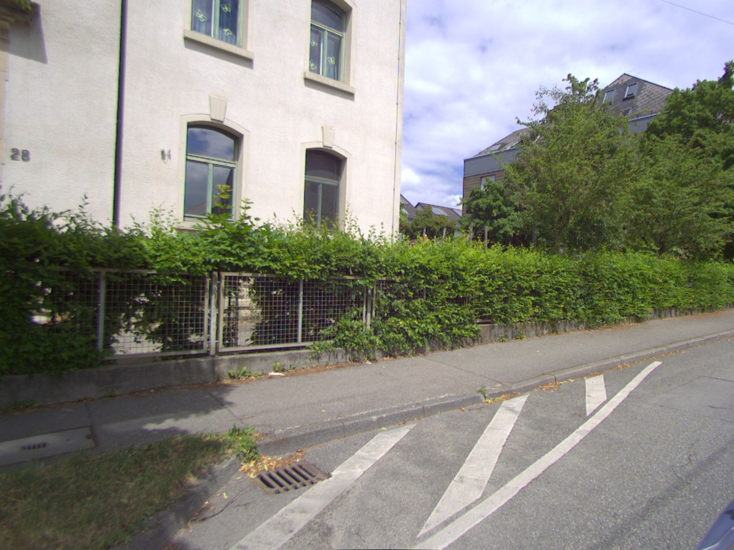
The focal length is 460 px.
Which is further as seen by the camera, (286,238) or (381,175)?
(381,175)

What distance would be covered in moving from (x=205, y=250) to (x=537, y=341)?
6.09 m

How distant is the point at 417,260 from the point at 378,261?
2.73 feet

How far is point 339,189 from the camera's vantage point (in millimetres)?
11825

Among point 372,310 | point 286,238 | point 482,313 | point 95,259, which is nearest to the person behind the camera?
point 95,259

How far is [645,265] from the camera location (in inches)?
481

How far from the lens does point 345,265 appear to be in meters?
6.64

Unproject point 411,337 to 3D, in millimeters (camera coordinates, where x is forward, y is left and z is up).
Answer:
(7309, -714, -969)

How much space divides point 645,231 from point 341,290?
14360mm

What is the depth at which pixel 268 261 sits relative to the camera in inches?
234

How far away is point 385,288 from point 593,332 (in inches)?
196

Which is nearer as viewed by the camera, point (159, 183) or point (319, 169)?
point (159, 183)

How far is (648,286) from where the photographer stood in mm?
12464

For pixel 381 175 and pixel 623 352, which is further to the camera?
pixel 381 175

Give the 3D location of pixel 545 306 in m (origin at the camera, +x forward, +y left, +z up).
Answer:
(9.41, -3.73, -0.63)

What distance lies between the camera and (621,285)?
11662 mm

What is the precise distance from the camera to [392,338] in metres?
7.04

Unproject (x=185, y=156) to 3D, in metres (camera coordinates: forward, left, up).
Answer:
(9.61, 3.77, 2.38)

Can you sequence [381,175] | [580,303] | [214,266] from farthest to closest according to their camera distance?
[381,175], [580,303], [214,266]

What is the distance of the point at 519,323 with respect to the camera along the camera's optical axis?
896cm

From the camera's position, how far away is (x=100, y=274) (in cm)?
494

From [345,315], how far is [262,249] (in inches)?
62.1

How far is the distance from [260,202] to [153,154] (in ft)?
7.58
